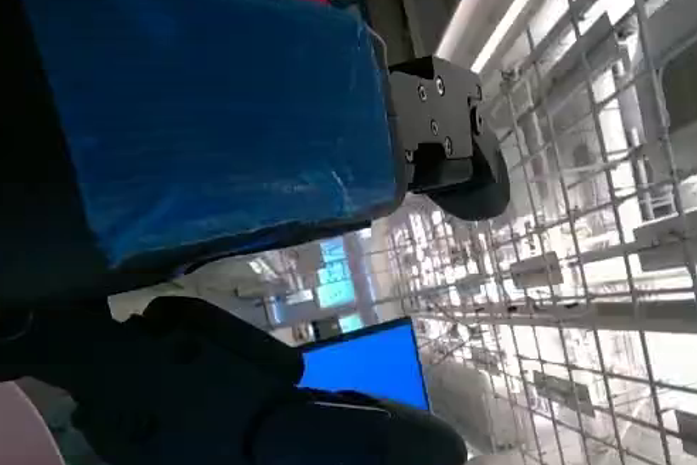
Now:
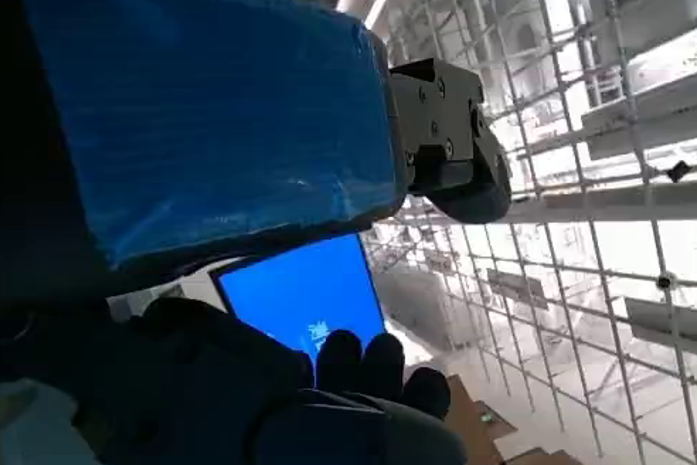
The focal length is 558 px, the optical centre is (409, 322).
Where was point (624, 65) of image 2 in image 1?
[676, 185]
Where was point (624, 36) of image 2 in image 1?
[676, 158]
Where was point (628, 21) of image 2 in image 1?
[680, 146]
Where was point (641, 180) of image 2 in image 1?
[693, 294]
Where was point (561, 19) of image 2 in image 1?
[616, 140]
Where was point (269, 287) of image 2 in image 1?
[324, 373]
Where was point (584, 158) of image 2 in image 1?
[635, 268]
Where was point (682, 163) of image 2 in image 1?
out of view
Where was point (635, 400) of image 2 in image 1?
out of view
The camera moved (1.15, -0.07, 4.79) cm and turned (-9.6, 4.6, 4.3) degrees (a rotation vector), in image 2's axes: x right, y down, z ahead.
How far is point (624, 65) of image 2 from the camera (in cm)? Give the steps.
Same point in image 1: (676, 185)
Lens distortion: small
Corrected for the turn = (676, 185) rotated by (9.6, -4.6, -4.3) degrees = (622, 68)
Parallax in y = 68 - 65 = 3 px, too small to triangulate
Estimated depth ≈ 306.1 cm
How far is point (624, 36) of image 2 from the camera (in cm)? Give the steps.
Same point in image 1: (676, 158)
Lens distortion: small
Corrected for the turn = (676, 158) rotated by (9.6, -4.6, -4.3) degrees = (622, 39)
Parallax in y = 39 - 36 = 3 px, too small to triangulate
Estimated depth ≈ 301.4 cm
